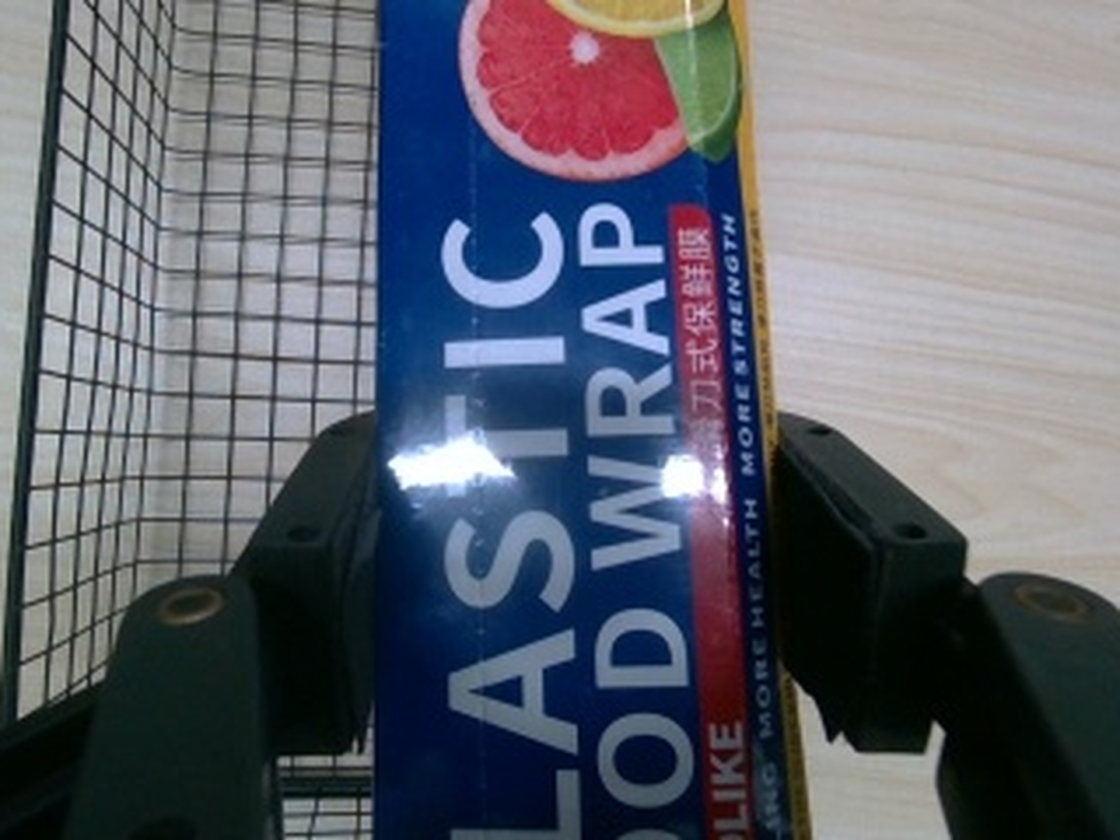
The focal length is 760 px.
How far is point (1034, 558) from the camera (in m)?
0.274
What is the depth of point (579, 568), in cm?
7.2
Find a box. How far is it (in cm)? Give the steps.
Location: (586, 719)
Edges: (379, 420), (768, 420)
Apparent size = 768 - 379 = 389 px
Actual size: about 3.8 cm
Distance = focal length * actual size / apparent size = 760 * 3.8 / 389 = 7.4 cm
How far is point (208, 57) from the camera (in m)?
0.245
